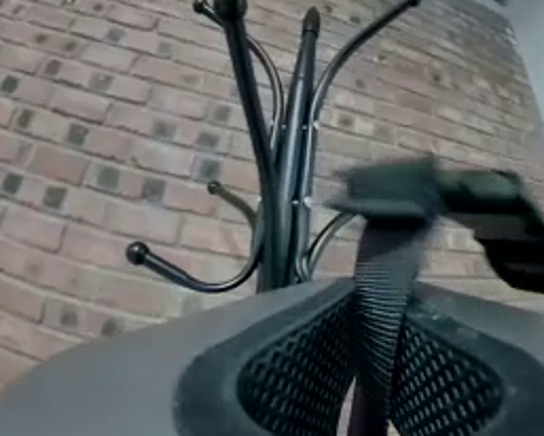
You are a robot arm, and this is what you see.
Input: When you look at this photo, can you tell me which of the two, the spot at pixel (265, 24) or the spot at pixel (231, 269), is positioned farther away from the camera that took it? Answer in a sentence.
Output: Of the spot at pixel (265, 24) and the spot at pixel (231, 269), the more distant from the viewpoint is the spot at pixel (265, 24).
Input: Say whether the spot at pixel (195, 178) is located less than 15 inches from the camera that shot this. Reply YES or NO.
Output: NO.
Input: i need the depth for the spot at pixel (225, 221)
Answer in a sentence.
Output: In camera coordinates, the spot at pixel (225, 221) has a depth of 23.1 inches.
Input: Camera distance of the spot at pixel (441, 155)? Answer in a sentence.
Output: The image puts the spot at pixel (441, 155) at a depth of 28.2 inches.
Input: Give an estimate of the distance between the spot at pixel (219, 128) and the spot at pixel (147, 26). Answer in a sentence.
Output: The distance from the spot at pixel (219, 128) to the spot at pixel (147, 26) is 11.8 inches.
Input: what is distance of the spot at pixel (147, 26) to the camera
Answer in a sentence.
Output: Looking through the camera, the spot at pixel (147, 26) is about 24.6 inches away.
